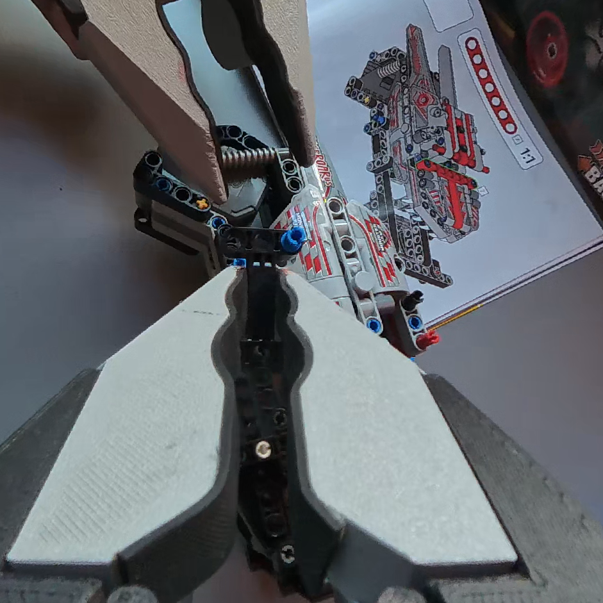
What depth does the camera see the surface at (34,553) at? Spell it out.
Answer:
sixty-one millimetres
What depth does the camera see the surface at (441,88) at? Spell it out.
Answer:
two hundred eighty-three millimetres
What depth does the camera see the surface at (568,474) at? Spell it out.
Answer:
two hundred forty-four millimetres
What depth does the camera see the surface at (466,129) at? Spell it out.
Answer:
two hundred eighty-three millimetres
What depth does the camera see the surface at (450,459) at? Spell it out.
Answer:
eighty millimetres
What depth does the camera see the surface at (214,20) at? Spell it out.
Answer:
two hundred millimetres
